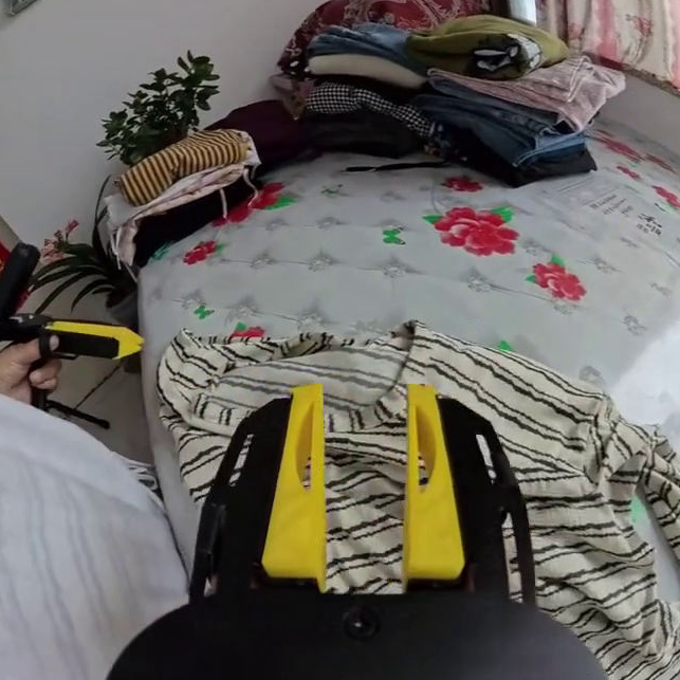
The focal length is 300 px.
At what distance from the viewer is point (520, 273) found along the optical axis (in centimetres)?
46.9

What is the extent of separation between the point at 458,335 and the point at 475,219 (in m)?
0.337

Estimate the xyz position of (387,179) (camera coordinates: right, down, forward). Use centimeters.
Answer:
(12.6, -45.1, 77.5)

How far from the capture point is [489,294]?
45.1 centimetres

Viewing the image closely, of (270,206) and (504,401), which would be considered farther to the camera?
(270,206)

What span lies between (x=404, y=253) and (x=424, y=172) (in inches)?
15.72

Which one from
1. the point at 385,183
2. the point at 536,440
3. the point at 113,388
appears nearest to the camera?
the point at 536,440

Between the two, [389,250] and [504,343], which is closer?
[504,343]

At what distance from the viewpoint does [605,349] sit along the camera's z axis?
346 millimetres

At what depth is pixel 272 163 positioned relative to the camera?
95.6 cm

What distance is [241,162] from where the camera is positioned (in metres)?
0.773

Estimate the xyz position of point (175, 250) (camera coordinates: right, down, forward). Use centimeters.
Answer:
(-48.4, -28.0, 80.3)

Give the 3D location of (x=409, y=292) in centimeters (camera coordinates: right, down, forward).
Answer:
(11.4, -8.0, 48.4)

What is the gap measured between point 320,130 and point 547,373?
3.439ft

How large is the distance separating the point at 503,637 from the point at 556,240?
69.0cm

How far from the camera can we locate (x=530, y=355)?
0.365 meters

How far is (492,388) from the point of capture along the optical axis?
1.032 ft

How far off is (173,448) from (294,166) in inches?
38.76

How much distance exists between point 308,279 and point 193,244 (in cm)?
45.8

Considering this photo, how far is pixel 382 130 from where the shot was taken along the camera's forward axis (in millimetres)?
842

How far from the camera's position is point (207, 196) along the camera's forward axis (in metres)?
0.777

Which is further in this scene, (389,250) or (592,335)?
(389,250)

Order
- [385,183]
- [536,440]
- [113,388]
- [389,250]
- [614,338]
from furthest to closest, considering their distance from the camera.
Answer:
[113,388]
[385,183]
[389,250]
[614,338]
[536,440]
